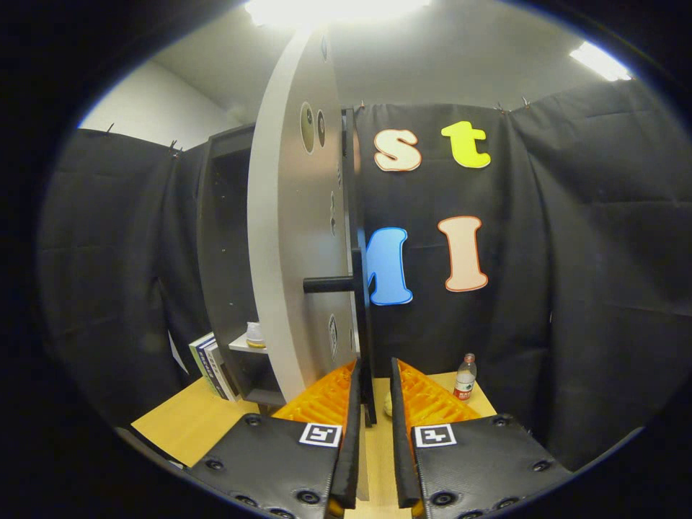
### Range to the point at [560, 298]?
59.1 centimeters

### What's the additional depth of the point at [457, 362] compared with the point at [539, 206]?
14.7 centimeters

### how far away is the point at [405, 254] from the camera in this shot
85.4 centimeters

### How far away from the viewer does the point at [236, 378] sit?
50.5 centimeters

